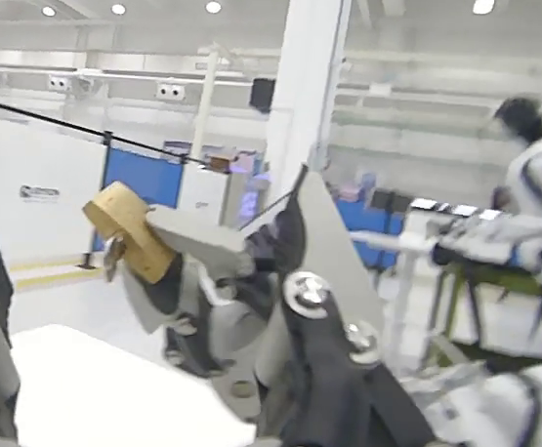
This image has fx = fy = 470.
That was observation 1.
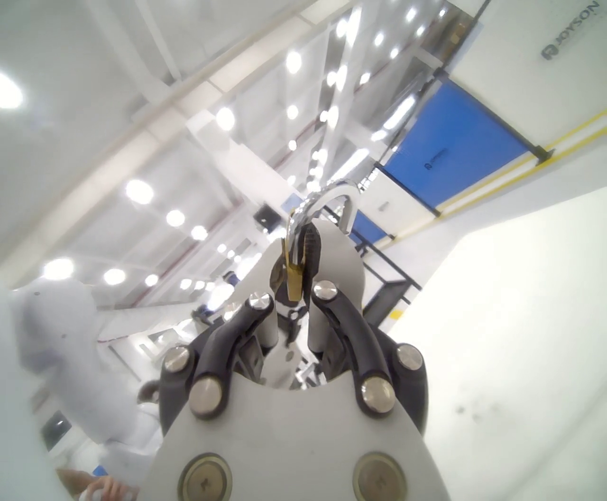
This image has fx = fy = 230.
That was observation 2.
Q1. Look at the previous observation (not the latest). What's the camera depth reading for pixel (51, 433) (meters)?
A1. 0.49

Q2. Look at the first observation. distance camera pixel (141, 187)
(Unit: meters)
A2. 4.18

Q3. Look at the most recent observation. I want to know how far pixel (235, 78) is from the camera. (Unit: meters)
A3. 3.55

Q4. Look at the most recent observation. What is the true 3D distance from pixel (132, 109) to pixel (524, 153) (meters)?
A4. 4.71

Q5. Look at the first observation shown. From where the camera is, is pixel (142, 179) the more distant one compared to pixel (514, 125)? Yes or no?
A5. Yes.

